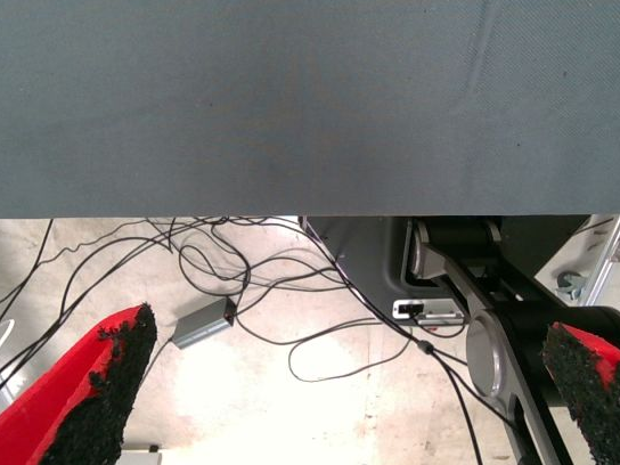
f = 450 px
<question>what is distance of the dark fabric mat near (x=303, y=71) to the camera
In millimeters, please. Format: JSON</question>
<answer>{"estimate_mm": 209}</answer>
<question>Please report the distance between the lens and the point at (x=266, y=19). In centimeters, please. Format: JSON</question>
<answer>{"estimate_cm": 20}</answer>
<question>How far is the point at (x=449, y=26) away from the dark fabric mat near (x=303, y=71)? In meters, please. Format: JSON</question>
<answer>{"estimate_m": 0.07}</answer>
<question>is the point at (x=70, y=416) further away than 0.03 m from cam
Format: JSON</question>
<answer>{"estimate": true}</answer>
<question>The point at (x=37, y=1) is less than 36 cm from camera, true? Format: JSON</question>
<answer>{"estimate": true}</answer>
